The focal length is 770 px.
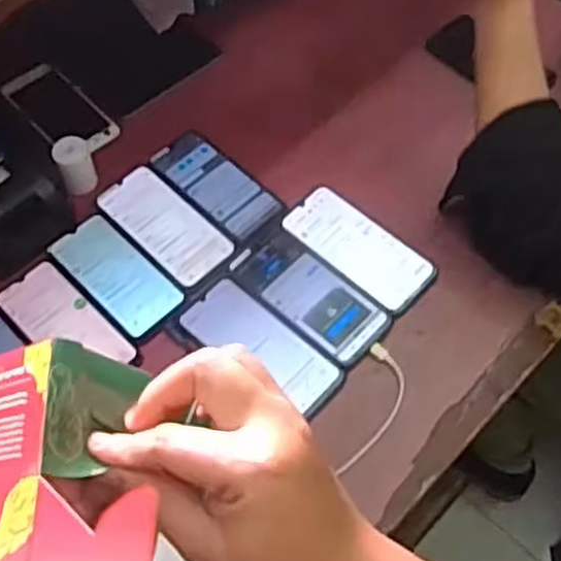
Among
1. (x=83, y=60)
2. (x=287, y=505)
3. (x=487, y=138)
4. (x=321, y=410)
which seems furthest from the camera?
(x=83, y=60)

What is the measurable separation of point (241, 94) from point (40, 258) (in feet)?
1.010

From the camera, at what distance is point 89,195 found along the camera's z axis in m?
0.855

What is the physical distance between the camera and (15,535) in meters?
0.298

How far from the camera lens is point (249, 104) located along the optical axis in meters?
0.917

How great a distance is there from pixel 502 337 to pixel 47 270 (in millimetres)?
475

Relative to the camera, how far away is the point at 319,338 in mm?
773

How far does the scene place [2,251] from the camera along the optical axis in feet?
2.615

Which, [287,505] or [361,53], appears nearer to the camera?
[287,505]

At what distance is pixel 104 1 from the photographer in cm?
101.3

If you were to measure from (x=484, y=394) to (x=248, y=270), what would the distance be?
0.876 feet

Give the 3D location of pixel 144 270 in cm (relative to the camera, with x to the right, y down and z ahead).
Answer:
(-14.4, -1.0, 81.4)

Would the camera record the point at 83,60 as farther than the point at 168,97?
Yes

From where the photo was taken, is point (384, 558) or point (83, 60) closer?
point (384, 558)

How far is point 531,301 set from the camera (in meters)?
0.801

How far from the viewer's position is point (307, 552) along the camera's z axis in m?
0.315

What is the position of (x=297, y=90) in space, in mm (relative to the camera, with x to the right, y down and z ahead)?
(21, -231, 936)

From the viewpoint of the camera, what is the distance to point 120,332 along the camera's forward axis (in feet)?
2.544

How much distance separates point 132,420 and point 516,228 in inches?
22.61

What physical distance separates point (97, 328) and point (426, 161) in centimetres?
41.5

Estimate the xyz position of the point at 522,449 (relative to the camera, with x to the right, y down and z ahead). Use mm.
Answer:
(384, 268, 1247)

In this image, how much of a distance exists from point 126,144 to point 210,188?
0.119m

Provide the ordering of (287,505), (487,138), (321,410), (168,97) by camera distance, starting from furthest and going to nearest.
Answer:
1. (168,97)
2. (487,138)
3. (321,410)
4. (287,505)
